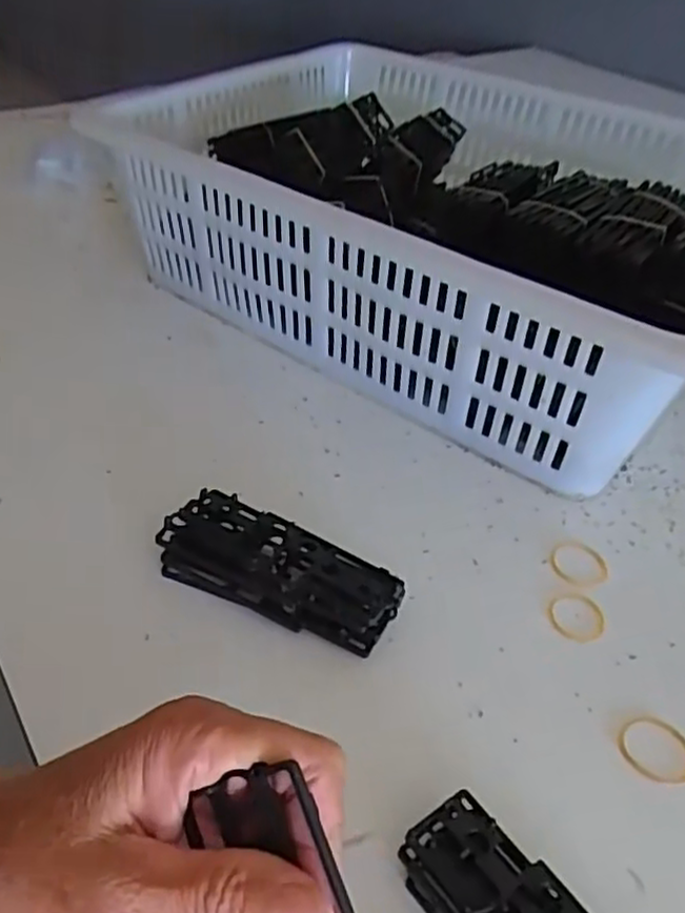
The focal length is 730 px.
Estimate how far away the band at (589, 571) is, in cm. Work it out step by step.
Opposite edges: (550, 564), (607, 564)
Actual span ≈ 3.2 cm
Apparent span = 607 - 550 = 57 px
Distance = focal length × actual span / apparent span = 730 × 3.2 / 57 = 41.0 cm
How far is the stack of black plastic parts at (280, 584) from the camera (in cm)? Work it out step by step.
Opposite edges: (164, 522), (394, 619)
Actual span ≈ 13.3 cm
Apparent span = √((394 - 164)² + (619 - 522)²) = 250 px
Distance = focal length × actual span / apparent span = 730 × 13.3 / 250 = 38.8 cm
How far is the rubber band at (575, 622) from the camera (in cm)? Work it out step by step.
Opposite edges: (546, 615), (604, 615)
Actual span ≈ 3.1 cm
Apparent span = 604 - 546 = 58 px
Distance = focal length × actual span / apparent span = 730 × 3.1 / 58 = 39.0 cm
